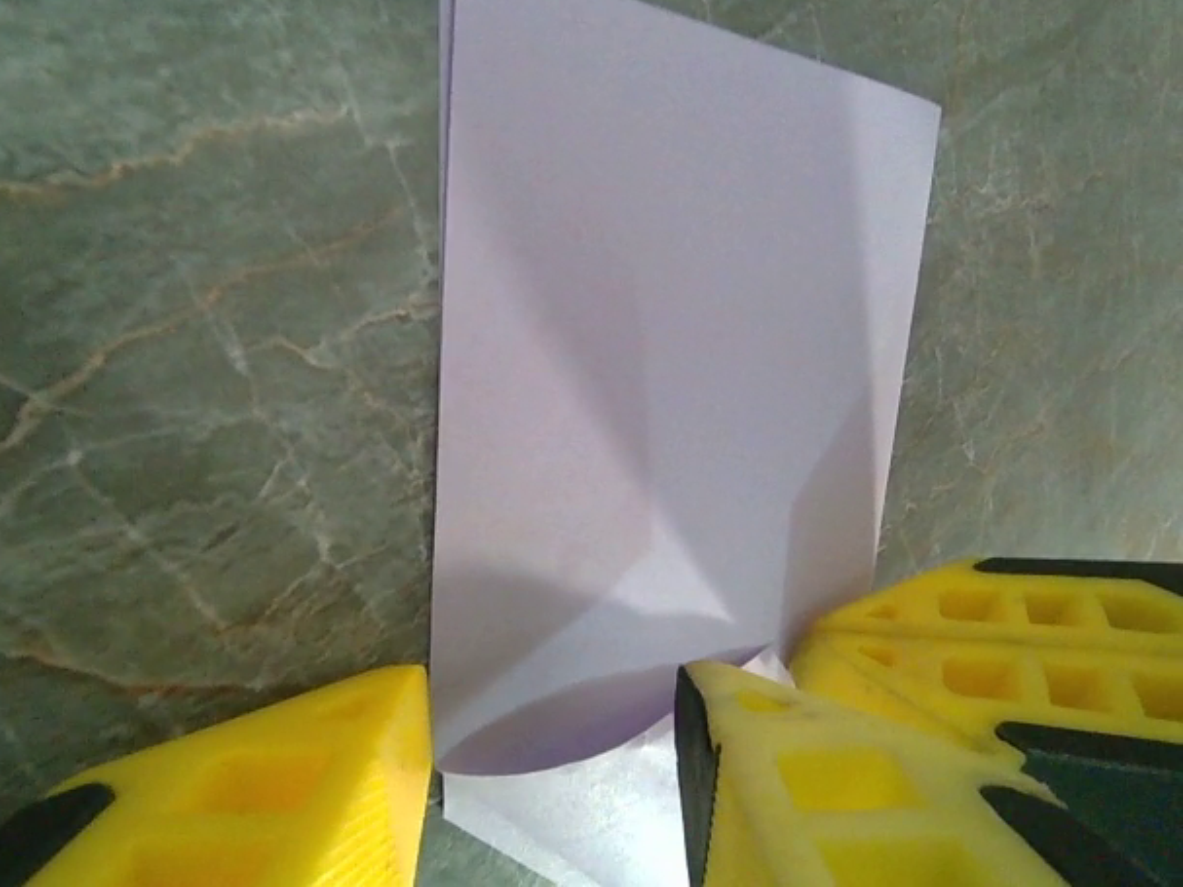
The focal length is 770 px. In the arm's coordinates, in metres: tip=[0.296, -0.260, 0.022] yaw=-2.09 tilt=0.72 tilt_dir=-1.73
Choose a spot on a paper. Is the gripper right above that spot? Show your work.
Paper: pixel (686, 205)
Where the gripper would land: (509, 670)
Error right in the image ≈ 0.032 m
Error up in the image ≈ 0.060 m
Image right, in the arm's axes = (cos(yaw), sin(yaw)) = (cos(-2.09), sin(-2.09)) = (-0.496, -0.868)
Image up, in the arm's axes = (-sin(yaw), cos(yaw)) = (0.868, -0.496)
Move = error right × image right + error up × image up = 0.032 × (-0.496, -0.868) + 0.060 × (0.868, -0.496) = (0.036, -0.058) m
Target = tip + move = (0.296, -0.260) + (0.036, -0.058) = (0.332, -0.318) m
Length of the move = √(0.036² + (-0.058)²) = 0.068 m
Lined up (within 0.02 m)? 0.068 ≥ 0.02, so no
